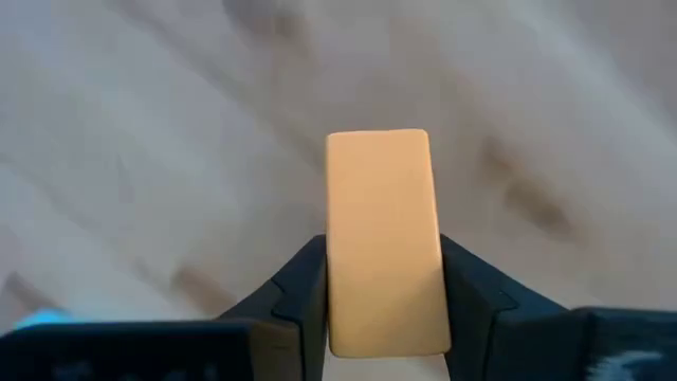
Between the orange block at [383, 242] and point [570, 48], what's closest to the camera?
The orange block at [383, 242]
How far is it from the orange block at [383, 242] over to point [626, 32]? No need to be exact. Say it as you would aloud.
Eleven centimetres
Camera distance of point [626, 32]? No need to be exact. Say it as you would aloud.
Twelve centimetres
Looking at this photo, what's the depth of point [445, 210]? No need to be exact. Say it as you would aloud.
Thirteen centimetres
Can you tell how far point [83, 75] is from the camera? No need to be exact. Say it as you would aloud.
Thirteen centimetres
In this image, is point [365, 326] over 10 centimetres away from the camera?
Nope
